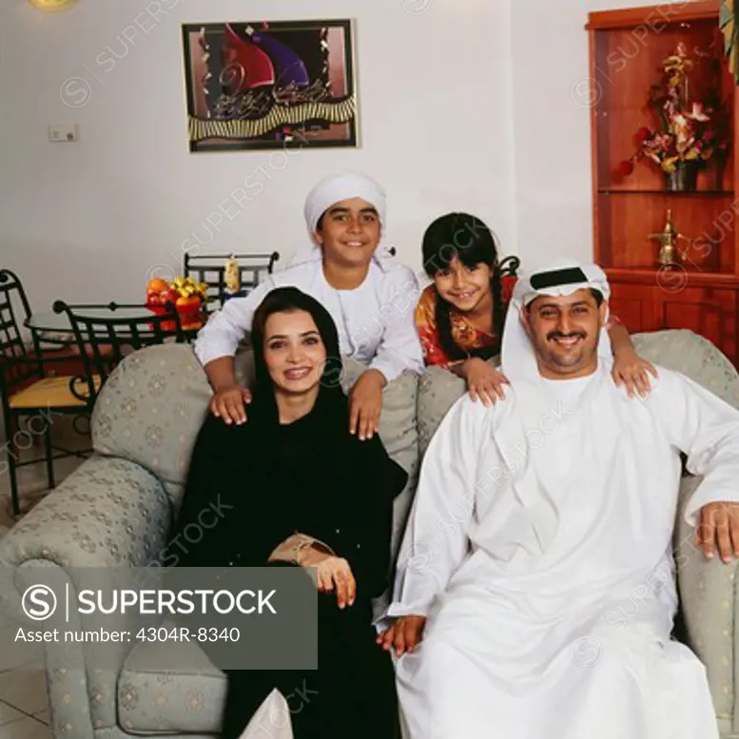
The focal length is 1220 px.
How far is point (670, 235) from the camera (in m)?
6.070
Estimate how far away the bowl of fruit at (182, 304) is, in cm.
541.4
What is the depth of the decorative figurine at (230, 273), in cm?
593.0
